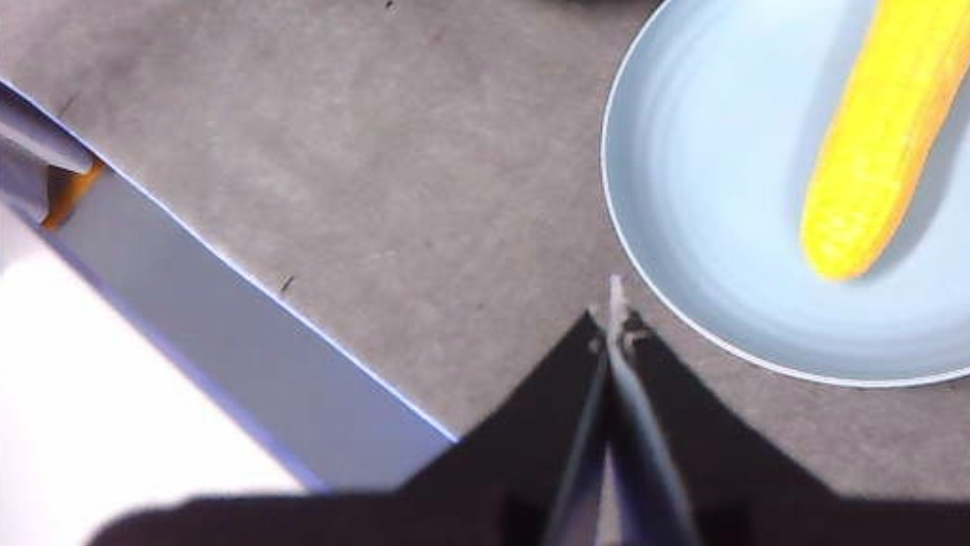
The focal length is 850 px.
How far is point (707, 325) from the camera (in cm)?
30.9
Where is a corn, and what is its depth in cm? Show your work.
Pixel: (934, 4)
Edge pixels: (843, 96), (936, 135)
Size in pixels = sqrt((936 - 843)**2 + (135 - 96)**2) = 101 px
True size ~ 3.5 cm
Depth = focal length * true size / size in pixels = 850 * 3.5 / 101 = 29.5 cm
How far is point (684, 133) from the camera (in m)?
0.361
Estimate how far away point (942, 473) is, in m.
0.280
